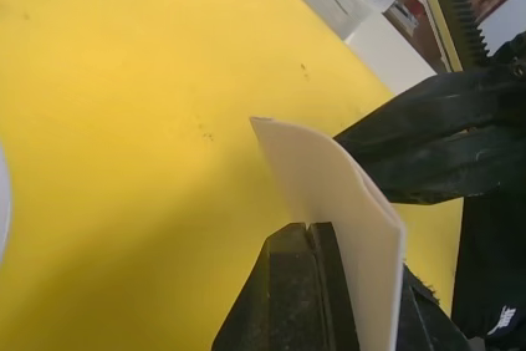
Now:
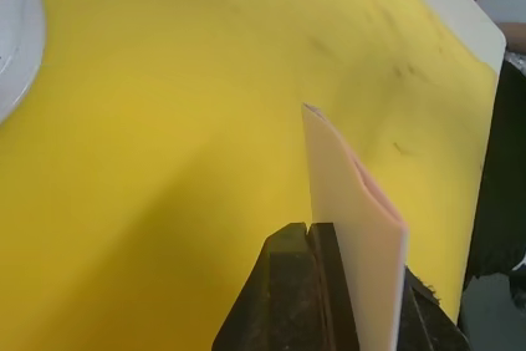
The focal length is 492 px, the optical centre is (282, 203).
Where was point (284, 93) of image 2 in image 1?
[259, 227]
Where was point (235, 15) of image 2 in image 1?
[211, 145]
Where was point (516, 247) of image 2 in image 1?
[491, 312]
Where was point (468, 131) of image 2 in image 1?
[441, 233]
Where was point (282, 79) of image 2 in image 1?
[258, 210]
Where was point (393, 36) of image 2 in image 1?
hidden
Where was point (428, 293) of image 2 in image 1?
on the gripper
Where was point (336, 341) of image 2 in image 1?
on the gripper
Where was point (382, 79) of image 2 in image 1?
hidden
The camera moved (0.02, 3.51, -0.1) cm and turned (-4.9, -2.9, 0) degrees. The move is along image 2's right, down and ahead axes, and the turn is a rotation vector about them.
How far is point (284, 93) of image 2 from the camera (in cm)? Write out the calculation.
In image 1: (259, 227)
Lens distortion: small
With the camera's turn undone = (259, 227) rotated by (4.9, 2.9, 0) degrees = (284, 185)
Shift in y = 185 - 93 = 92 px
Pixels from centre = 185 - 203 = -18 px
Depth = (focal length * move down - pixels from centre * move ahead) / shift = (492 * 3.51 - (-18) * (-0.1)) / 92 = (1726.92 - 1.8) / 92 = 1725.12 / 92 = 18.8 cm
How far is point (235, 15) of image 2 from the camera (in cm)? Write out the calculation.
In image 1: (211, 145)
Lens distortion: small
With the camera's turn undone = (211, 145) rotated by (4.9, 2.9, 0) degrees = (235, 102)
Shift in y = 102 - 15 = 87 px
Pixels from centre = 102 - 203 = -101 px
Depth = (focal length * move down - pixels from centre * move ahead) / shift = (492 * 3.51 - (-101) * (-0.1)) / 87 = (1726.92 - 10.1) / 87 = 1716.82 / 87 = 19.7 cm
